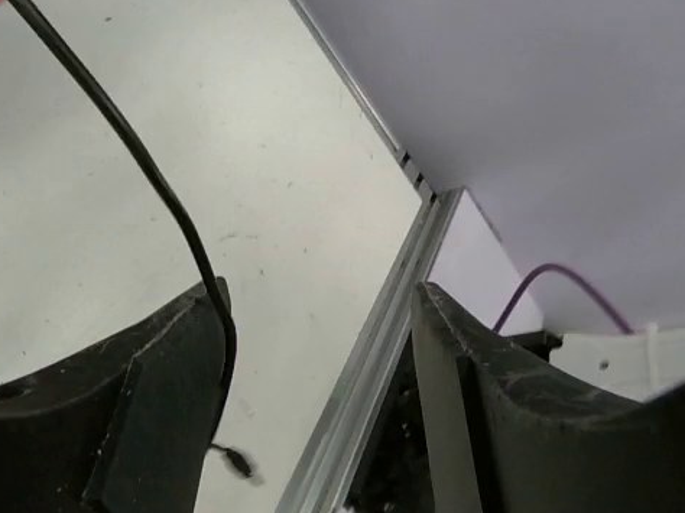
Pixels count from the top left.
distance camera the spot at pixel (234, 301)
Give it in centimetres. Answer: 38
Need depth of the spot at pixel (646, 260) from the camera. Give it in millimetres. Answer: 649
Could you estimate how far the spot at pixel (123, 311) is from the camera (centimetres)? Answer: 32
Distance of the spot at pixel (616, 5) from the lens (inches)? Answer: 19
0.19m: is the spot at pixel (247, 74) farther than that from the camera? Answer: Yes
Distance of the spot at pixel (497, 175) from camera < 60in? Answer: Yes
